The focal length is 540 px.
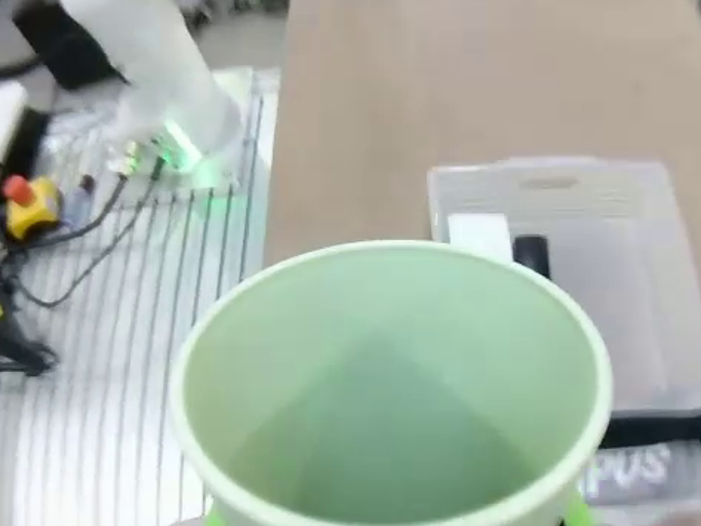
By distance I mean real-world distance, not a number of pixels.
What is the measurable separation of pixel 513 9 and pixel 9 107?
0.830 m

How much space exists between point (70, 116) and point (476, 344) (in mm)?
994

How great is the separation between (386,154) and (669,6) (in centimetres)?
49.5

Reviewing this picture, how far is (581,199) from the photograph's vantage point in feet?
1.478

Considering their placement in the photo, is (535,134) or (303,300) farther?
(535,134)

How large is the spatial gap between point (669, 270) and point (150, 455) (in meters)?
0.585

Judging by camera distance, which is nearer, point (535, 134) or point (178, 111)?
point (535, 134)

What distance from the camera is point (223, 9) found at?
216.8 centimetres

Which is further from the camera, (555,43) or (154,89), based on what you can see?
(154,89)

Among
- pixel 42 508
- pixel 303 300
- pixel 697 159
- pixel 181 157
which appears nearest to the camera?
pixel 303 300

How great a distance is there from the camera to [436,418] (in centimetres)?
14.7

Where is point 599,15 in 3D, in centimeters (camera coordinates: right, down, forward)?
(32.9, -33.9, 61.2)

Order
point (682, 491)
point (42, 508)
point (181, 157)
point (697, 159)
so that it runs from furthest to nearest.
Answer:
point (181, 157) > point (42, 508) > point (697, 159) > point (682, 491)

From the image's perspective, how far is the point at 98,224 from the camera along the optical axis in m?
0.723

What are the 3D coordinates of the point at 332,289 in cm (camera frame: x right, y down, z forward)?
(-0.5, 0.7, 13.6)

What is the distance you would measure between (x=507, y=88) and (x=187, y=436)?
1.870 feet

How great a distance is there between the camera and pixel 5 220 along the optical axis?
757 mm

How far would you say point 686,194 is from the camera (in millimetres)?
472

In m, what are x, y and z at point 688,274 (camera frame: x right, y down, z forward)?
(0.267, 0.005, 0.364)

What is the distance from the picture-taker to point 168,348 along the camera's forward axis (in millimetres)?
638

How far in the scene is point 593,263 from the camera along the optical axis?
45.6 centimetres

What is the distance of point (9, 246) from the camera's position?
0.758 meters

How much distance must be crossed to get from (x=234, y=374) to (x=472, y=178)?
0.353m
